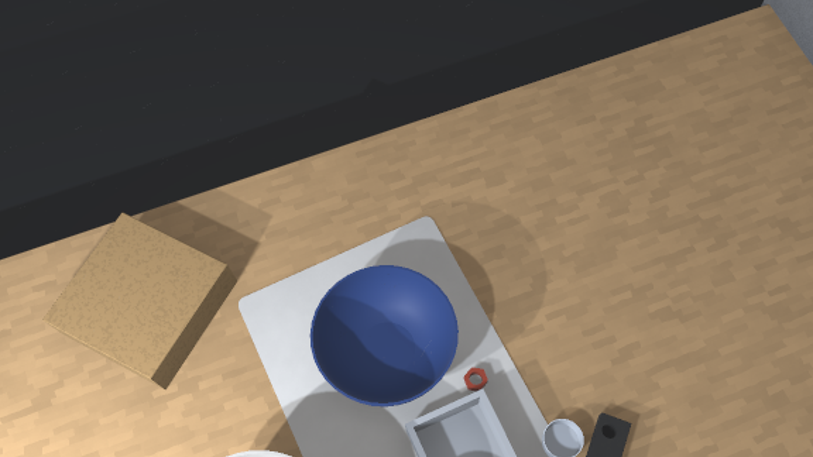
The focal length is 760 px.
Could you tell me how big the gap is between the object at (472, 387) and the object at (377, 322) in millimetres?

33

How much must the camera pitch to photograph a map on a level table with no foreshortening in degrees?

27

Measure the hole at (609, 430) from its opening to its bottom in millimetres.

14

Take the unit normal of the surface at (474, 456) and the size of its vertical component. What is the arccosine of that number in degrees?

0

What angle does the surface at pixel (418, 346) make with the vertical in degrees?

78

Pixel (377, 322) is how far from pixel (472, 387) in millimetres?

147

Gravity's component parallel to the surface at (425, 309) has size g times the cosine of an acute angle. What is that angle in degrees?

40

